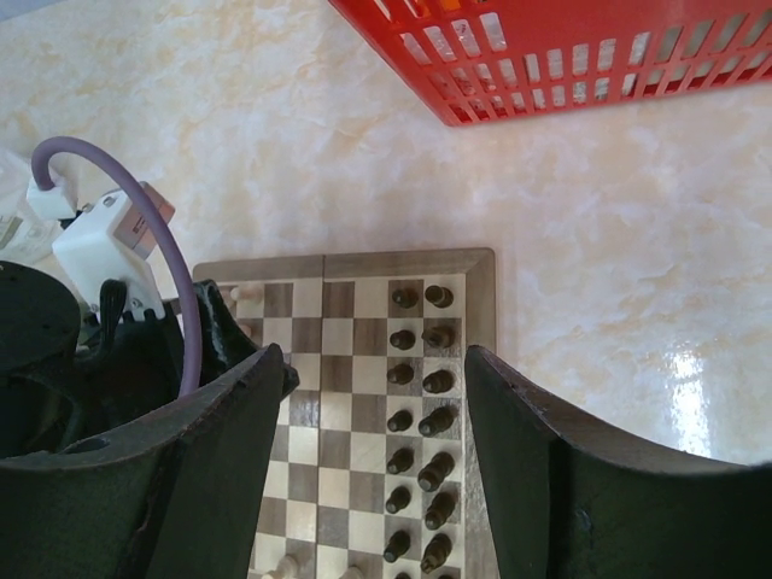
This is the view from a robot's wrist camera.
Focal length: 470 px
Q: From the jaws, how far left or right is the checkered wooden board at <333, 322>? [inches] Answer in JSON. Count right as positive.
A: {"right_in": -1.6}
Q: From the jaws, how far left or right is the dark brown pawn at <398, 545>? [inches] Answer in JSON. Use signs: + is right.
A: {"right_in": 0.5}
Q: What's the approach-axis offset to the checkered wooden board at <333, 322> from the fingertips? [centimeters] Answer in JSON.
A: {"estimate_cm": 15.7}
